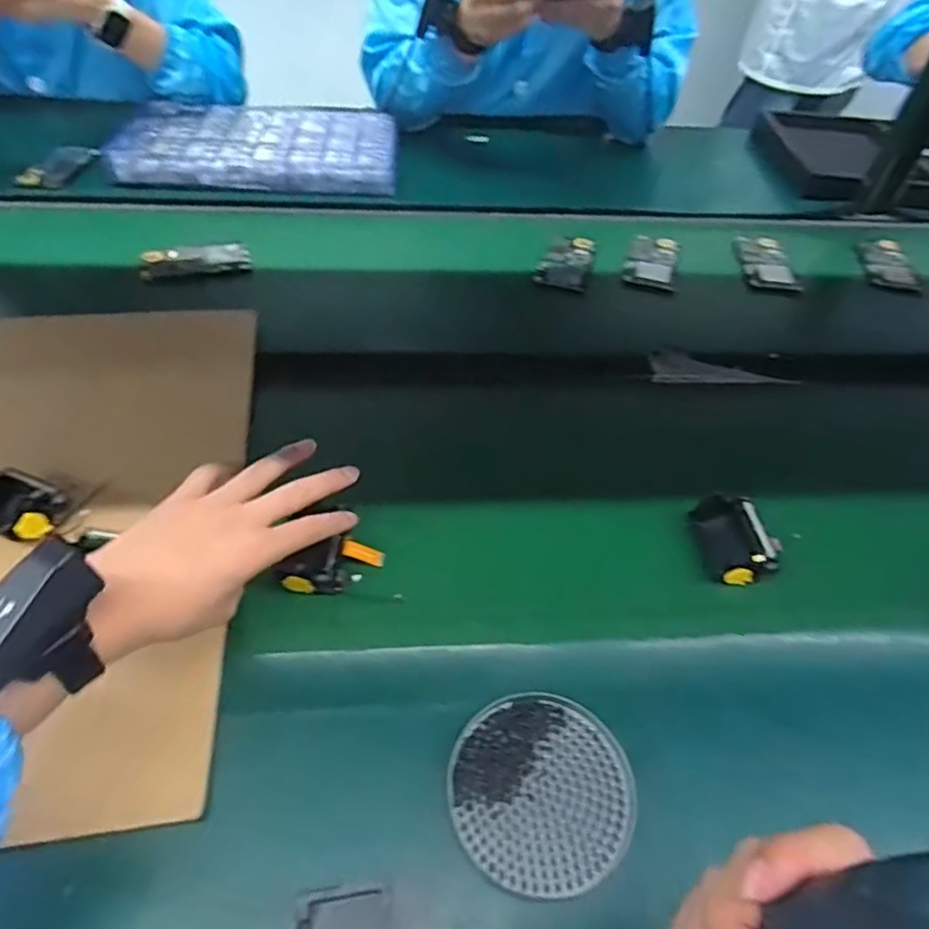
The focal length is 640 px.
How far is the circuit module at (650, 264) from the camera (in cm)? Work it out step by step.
Edges: (625, 259), (676, 267)
Physical size ≈ 7.0 cm
Size in the image = √((676 - 625)² + (267 - 259)²) = 52 px
Distance from the camera = focal length · physical size / size in the image = 640 · 7.0 / 52 = 86.2 cm
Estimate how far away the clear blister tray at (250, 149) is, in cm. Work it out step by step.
Edges: (105, 145), (396, 156)
Physical size ≈ 43.4 cm
Size in the image = √((396 - 105)² + (156 - 145)²) = 291 px
Distance from the camera = focal length · physical size / size in the image = 640 · 43.4 / 291 = 95.5 cm
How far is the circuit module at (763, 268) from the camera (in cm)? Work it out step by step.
Edges: (735, 238), (801, 291)
Physical size ≈ 11.6 cm
Size in the image = √((801 - 735)² + (291 - 238)²) = 85 px
Distance from the camera = focal length · physical size / size in the image = 640 · 11.6 / 85 = 87.3 cm
